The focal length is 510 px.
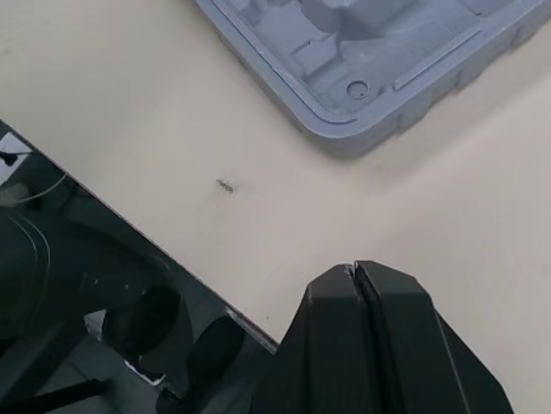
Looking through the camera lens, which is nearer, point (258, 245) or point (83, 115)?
point (258, 245)

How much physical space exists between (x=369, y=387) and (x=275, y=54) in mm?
139

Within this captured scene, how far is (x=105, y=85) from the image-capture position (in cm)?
20.4

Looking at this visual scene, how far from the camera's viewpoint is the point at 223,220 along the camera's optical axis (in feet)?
0.57

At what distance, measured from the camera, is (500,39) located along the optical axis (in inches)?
6.52

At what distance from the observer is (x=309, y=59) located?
0.17m

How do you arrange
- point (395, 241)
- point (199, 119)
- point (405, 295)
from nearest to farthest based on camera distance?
point (405, 295), point (395, 241), point (199, 119)

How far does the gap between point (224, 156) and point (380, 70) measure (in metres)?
0.06

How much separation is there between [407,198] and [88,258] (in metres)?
0.34

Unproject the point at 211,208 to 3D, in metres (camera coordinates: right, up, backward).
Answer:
(-0.021, -0.001, -0.176)

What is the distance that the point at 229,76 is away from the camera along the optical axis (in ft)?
0.64

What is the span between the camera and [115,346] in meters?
0.54

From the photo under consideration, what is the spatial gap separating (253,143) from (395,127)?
0.163 feet

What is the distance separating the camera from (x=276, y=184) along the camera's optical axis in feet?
0.58

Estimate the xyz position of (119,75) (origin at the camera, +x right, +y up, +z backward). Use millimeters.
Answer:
(-60, 51, -205)

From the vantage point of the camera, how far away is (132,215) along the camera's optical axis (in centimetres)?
17.9

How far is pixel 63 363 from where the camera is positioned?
0.94m

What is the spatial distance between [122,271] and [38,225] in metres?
0.10

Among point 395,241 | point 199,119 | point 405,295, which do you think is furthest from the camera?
point 199,119

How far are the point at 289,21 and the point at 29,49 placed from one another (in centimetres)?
11.2

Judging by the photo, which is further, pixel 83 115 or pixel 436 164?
pixel 83 115

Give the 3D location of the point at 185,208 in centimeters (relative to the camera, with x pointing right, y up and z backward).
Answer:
(-3.0, -0.1, -17.8)

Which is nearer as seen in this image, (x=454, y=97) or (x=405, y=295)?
(x=405, y=295)
